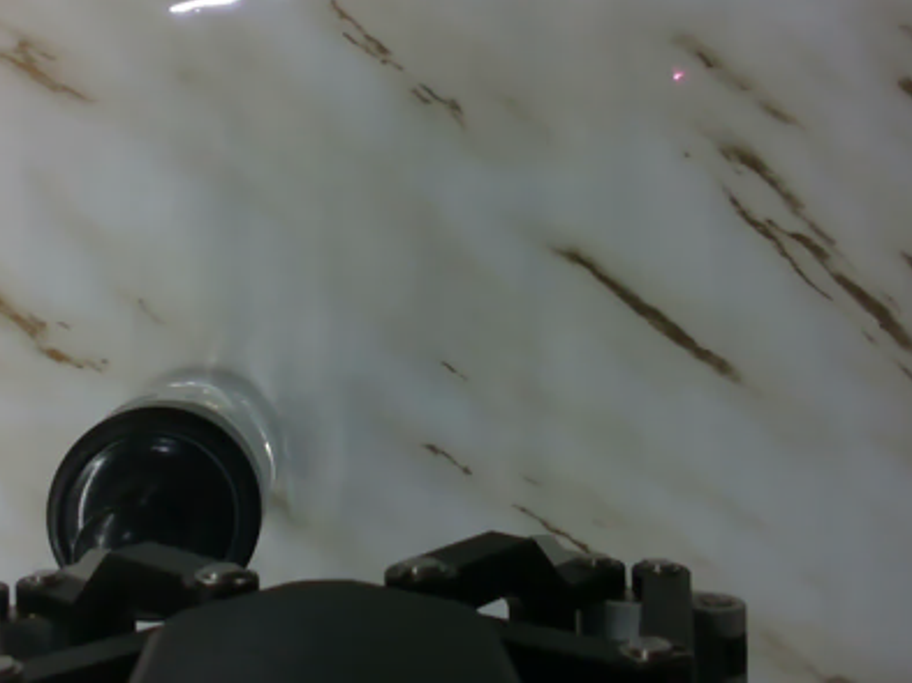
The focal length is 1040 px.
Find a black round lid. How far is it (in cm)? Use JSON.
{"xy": [156, 475], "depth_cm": 30.9}
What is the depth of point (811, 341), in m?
0.44
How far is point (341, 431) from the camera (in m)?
0.43
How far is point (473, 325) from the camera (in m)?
0.43
